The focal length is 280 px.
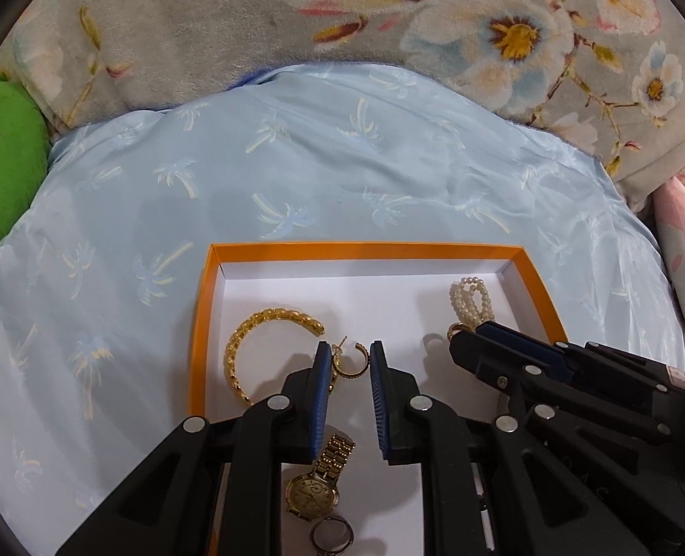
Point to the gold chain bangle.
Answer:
(258, 339)

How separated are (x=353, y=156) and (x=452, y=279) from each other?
127mm

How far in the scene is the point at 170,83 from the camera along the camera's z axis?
0.217 m

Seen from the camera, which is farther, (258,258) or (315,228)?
(315,228)

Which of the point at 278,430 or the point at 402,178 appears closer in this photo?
the point at 278,430

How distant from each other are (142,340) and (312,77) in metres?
0.272

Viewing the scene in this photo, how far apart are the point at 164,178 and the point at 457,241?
241 mm

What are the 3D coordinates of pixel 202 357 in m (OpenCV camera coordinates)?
(-0.063, 0.036, 0.112)

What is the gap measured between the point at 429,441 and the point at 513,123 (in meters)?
0.421

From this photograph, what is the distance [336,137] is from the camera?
0.220 m

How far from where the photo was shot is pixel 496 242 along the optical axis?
209mm

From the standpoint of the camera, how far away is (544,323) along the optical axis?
0.494 ft

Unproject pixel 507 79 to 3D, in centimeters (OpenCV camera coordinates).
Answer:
(20.4, -24.7, 23.7)

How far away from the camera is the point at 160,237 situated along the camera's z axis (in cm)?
16.2

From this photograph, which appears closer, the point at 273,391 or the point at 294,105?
the point at 273,391

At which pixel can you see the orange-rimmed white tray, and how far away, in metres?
[363,249], 0.154 metres

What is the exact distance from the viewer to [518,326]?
0.168m

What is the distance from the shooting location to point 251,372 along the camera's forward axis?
0.130 metres

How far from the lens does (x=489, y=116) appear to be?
25.8cm
